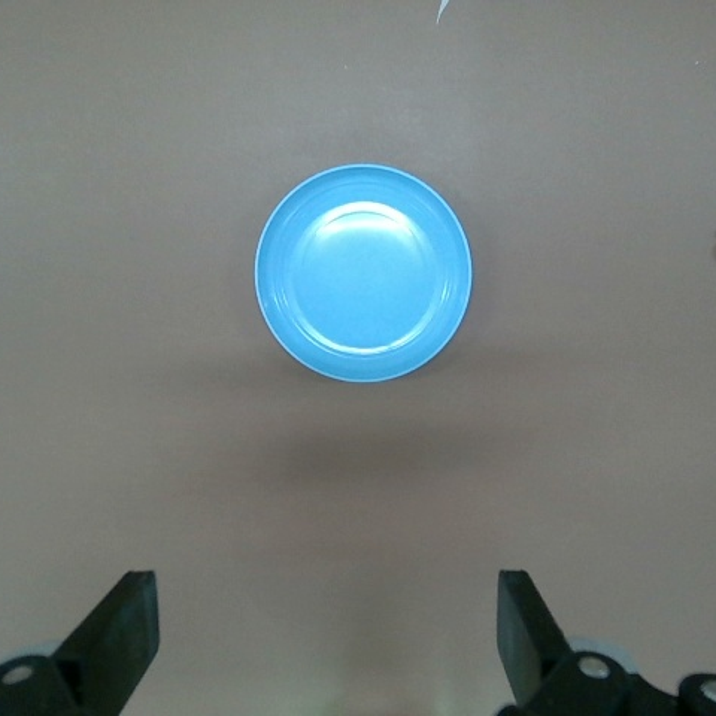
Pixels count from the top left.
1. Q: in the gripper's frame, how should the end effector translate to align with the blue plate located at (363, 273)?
0.7cm to the right, then 11.3cm up.
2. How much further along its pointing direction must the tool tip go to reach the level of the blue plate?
Approximately 38.6cm.
